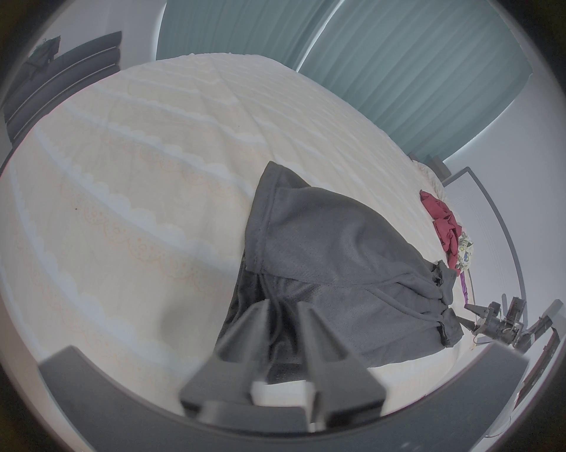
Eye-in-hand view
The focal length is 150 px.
Operator: Given 77cm, is the point at 414,146 nearer the camera than that? Answer in JSON.
Robot: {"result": false}
Operator: is the point at 152,179 closer than 5cm to the camera
Answer in JSON.
Robot: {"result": false}
Operator: Under 20cm from the camera, the point at 216,194? Answer in JSON.
Robot: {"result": true}
Operator: What is the depth value of the point at 258,252, in cm? Roughly is fine. Answer in JSON.
Robot: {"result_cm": 12}
Operator: what is distance of the point at 405,227 to the camera
Measure in cm. Roughly is fine. Answer in JSON.
Robot: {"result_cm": 29}
